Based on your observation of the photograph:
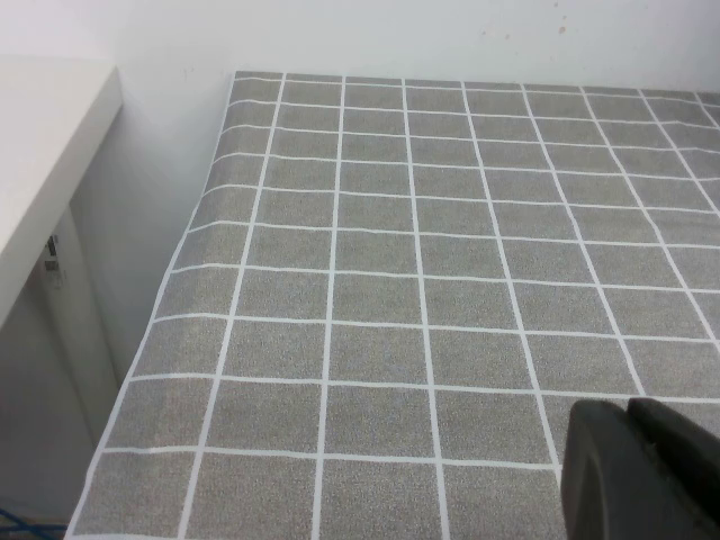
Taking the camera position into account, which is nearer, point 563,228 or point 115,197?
point 563,228

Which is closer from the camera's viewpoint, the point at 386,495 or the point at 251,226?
the point at 386,495

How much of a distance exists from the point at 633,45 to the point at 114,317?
0.56 meters

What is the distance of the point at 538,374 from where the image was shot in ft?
1.05

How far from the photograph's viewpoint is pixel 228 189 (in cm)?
42.0

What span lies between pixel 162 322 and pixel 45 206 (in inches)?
5.98

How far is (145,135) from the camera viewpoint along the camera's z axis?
22.92 inches

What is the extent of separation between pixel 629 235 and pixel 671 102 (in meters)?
0.21

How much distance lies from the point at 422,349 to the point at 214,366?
3.88 inches

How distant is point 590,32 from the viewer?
540mm

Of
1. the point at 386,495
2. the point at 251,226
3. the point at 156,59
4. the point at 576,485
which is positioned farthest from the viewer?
the point at 156,59

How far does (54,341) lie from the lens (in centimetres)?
65.8

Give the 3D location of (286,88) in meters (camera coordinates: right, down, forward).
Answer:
(-0.054, -0.149, 0.531)

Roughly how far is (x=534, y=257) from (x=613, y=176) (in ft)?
0.39

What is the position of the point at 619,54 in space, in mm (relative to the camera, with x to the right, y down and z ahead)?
(213, -181, 553)

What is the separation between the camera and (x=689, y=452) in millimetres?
91

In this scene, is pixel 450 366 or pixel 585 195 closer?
pixel 450 366

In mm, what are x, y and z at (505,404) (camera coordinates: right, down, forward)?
(67, 56, 305)

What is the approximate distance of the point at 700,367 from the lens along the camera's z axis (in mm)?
331

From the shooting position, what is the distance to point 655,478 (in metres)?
0.08

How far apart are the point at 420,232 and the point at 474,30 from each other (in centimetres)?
22.1

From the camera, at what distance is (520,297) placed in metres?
0.36

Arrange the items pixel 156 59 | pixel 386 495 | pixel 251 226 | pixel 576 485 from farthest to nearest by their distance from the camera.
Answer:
pixel 156 59 > pixel 251 226 > pixel 386 495 > pixel 576 485
